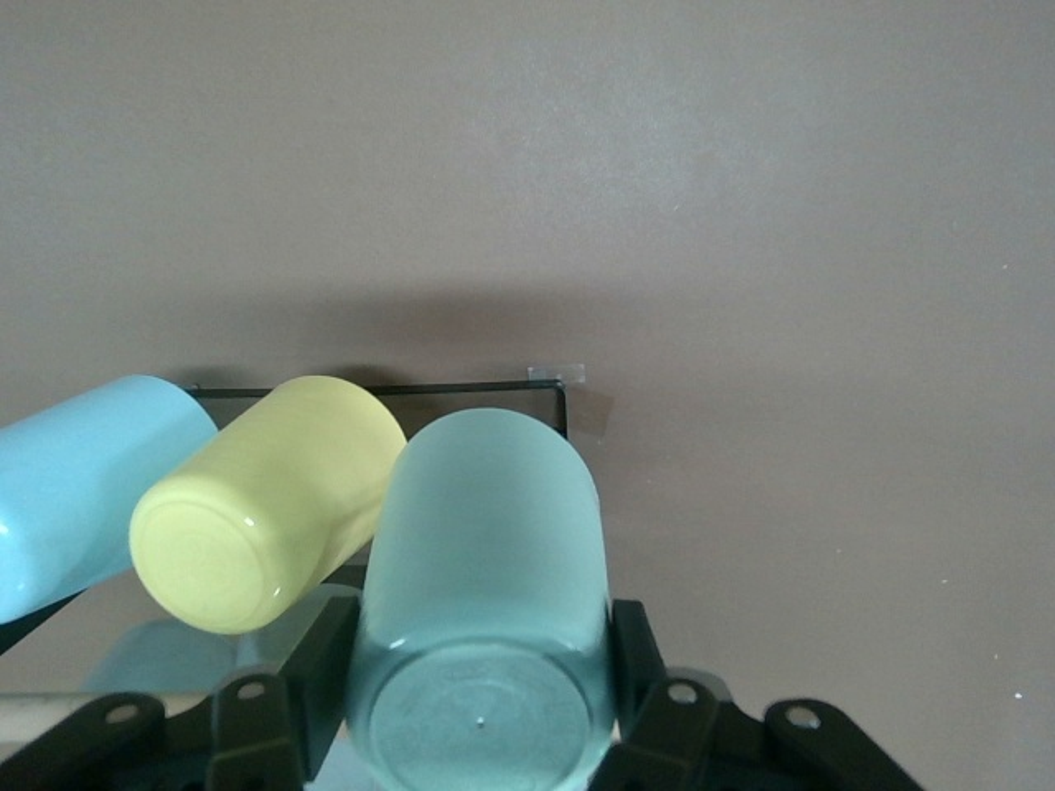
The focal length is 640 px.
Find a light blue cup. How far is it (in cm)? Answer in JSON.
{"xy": [482, 683], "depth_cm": 12.5}
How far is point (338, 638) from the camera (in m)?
0.14
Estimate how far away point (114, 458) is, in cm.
22.1
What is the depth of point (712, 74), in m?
0.30
